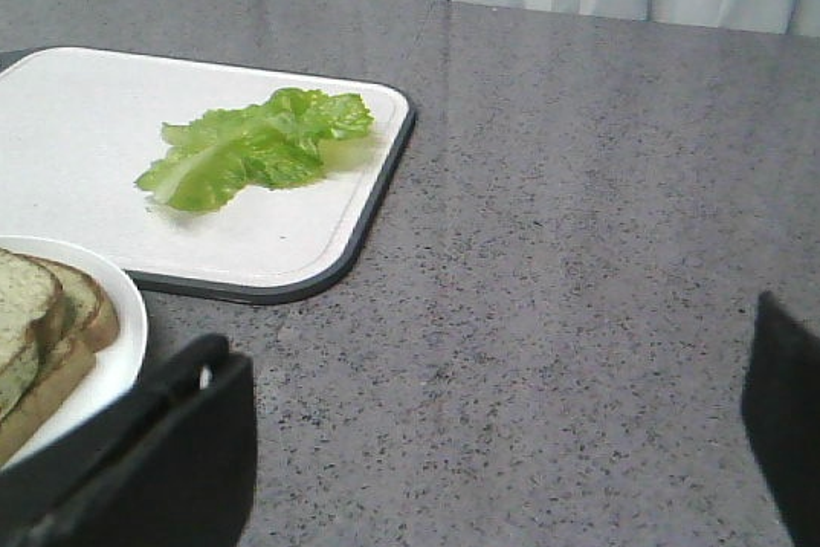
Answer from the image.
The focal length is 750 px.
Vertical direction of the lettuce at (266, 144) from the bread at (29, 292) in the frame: up
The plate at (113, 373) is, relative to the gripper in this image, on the left.
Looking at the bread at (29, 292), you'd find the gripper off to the right in this shot.
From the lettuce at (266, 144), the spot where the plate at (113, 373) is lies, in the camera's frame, 0.02 m to the left, 0.11 m down and 0.15 m back.
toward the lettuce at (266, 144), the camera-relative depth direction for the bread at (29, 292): farther
